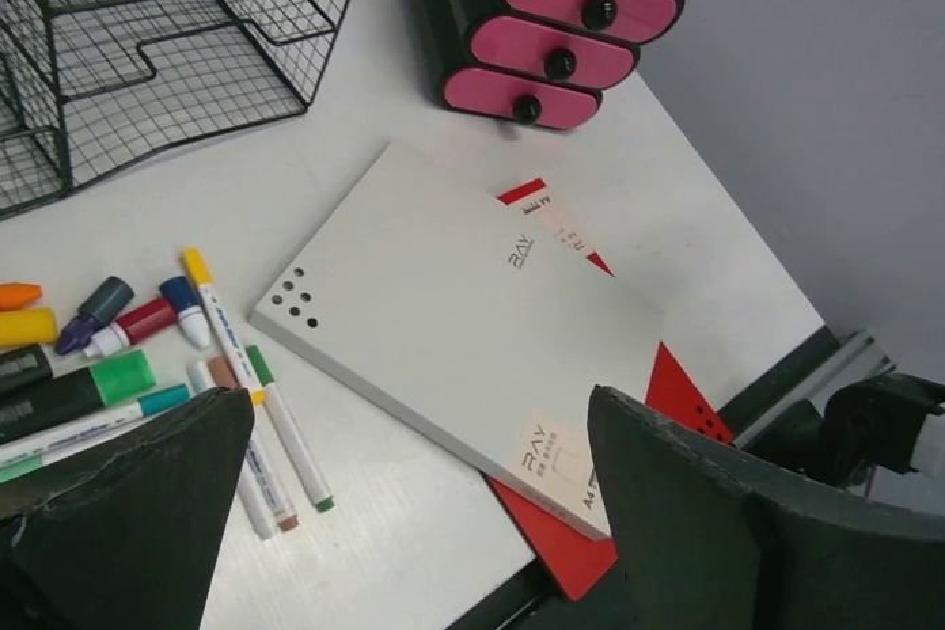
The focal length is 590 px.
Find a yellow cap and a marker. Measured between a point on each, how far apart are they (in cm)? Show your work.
Yellow cap: at (7, 327), depth ≈ 33.7 cm
Marker: at (194, 265), depth ≈ 40.8 cm
Difference across the image ≈ 9.3 cm
Depth difference = 40.8 - 33.7 = 7.1 cm
Distance = √(difference across the image² + depth difference²) = √(9.3² + 7.1²) = 11.7 cm
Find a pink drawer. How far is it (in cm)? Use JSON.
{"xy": [522, 45], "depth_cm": 54.2}
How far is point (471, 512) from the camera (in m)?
0.42
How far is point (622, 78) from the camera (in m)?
0.60
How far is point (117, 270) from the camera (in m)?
0.39
